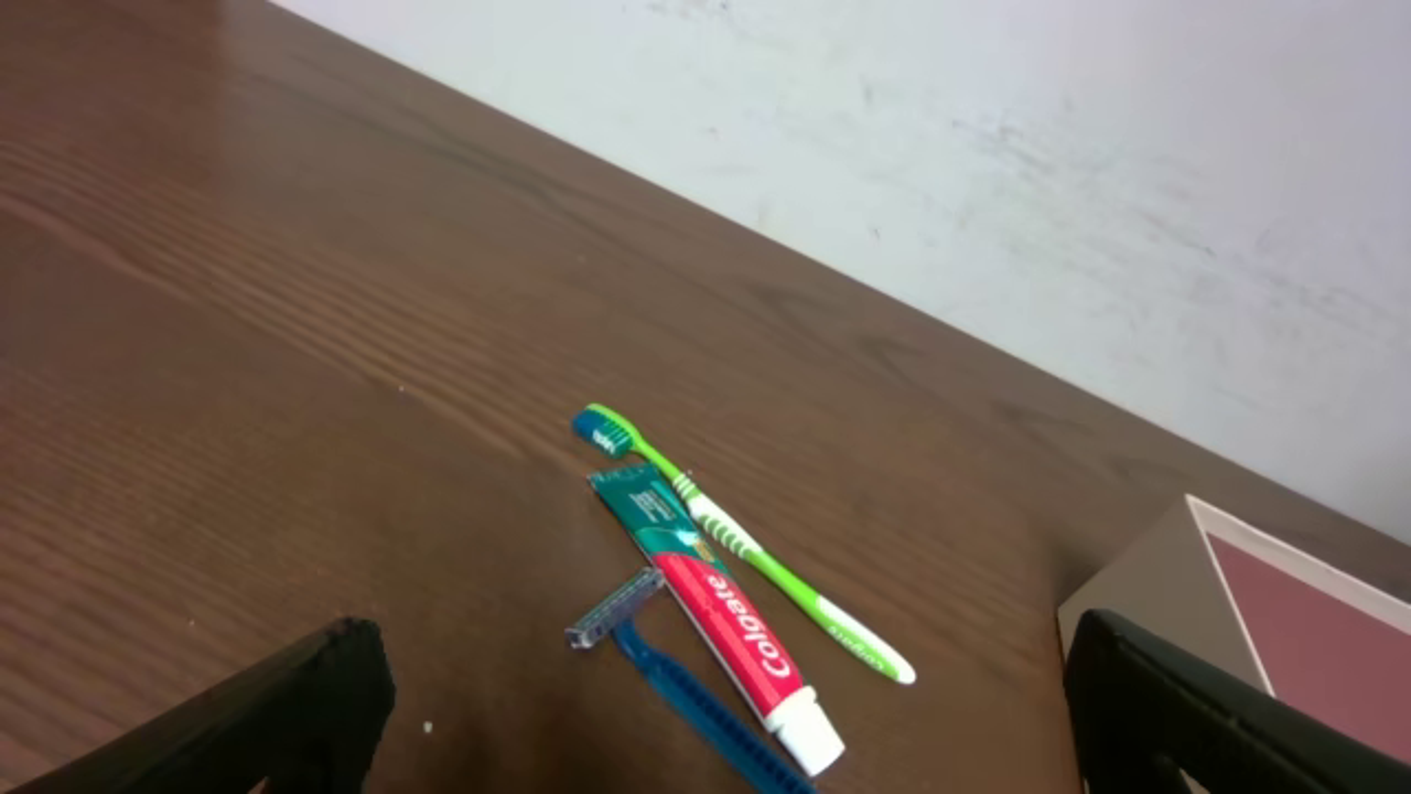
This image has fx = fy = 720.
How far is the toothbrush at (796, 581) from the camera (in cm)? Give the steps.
Real span ≈ 18.3 cm
Edge pixels: (583, 412), (914, 676)
Span in the image = √((914 - 583)² + (676 - 412)²) = 423 px
Depth = focal length × real span / span in the image = 720 × 18.3 / 423 = 31.1 cm
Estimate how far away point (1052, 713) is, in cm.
31.4
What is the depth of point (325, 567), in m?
0.241
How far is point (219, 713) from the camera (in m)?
0.069
